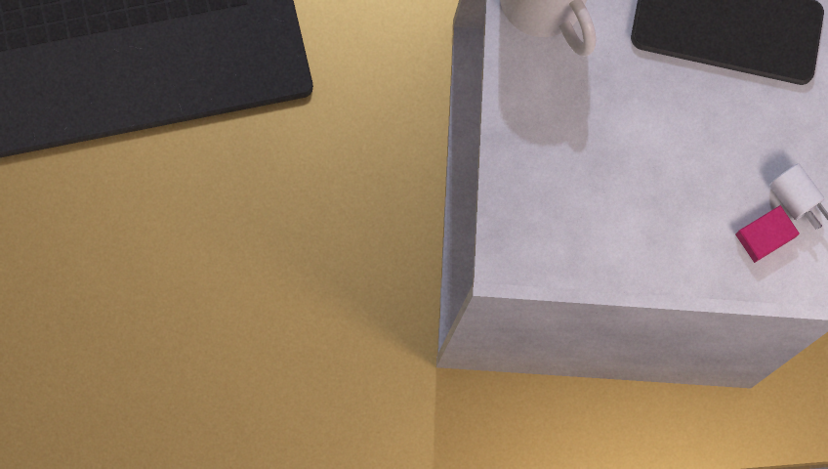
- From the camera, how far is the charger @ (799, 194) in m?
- 1.66 m
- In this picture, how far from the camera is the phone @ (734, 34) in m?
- 1.70 m
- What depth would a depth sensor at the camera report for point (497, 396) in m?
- 1.93 m
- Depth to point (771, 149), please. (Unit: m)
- 1.69 m
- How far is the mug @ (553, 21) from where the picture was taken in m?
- 1.66 m
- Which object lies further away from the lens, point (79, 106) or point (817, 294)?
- point (79, 106)
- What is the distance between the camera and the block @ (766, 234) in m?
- 1.66 m
